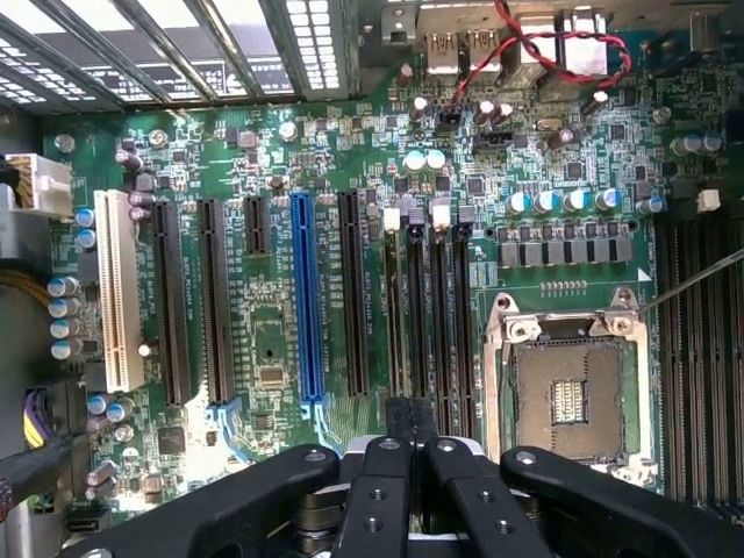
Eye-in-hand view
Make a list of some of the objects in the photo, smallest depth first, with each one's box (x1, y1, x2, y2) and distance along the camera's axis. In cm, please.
1. white power connector: [6, 153, 73, 219]; 18.9 cm
2. green motherboard: [44, 70, 734, 520]; 20.2 cm

